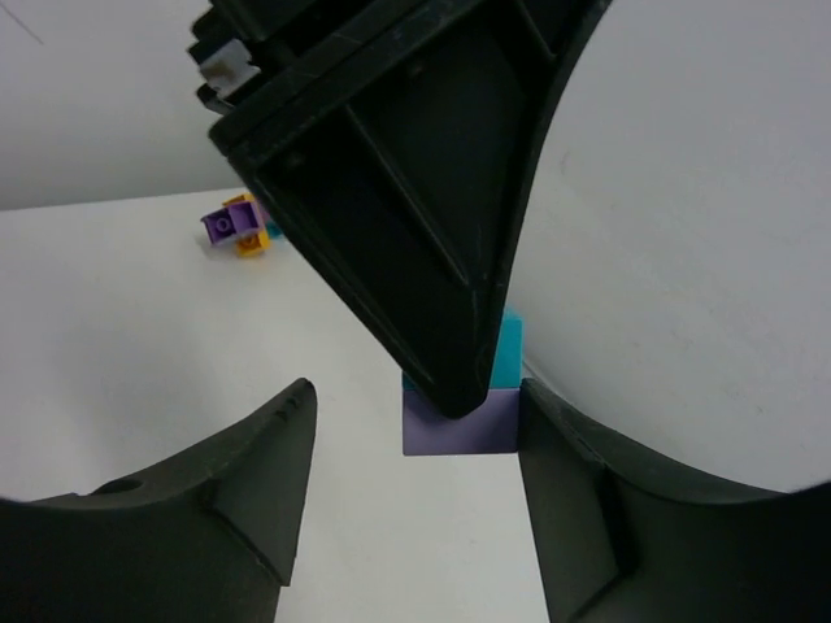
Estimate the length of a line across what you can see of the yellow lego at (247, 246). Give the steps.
True size ~ 4.0 cm
Edges: (236, 252), (267, 238)
Size in pixels = sqrt((267 - 236)**2 + (252 - 238)**2) = 34 px
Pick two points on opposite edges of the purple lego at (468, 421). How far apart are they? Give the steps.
True size ~ 3.0 cm
Edges: (402, 422), (517, 421)
Size in pixels = sqrt((517 - 402)**2 + (422 - 421)**2) = 115 px
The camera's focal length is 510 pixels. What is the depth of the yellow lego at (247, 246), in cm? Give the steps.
Depth = focal length * true size / size in pixels = 510 * 4.0 / 34 = 60.0 cm
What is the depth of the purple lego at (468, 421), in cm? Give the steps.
Depth = focal length * true size / size in pixels = 510 * 3.0 / 115 = 13.3 cm
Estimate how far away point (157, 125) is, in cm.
64.0
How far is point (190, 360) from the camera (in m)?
0.468
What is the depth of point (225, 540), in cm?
8.0
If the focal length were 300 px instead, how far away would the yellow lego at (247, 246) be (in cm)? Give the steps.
Depth = focal length * true size / size in pixels = 300 * 4.0 / 34 = 35.3 cm
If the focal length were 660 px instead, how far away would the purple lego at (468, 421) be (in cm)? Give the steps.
Depth = focal length * true size / size in pixels = 660 * 3.0 / 115 = 17.2 cm
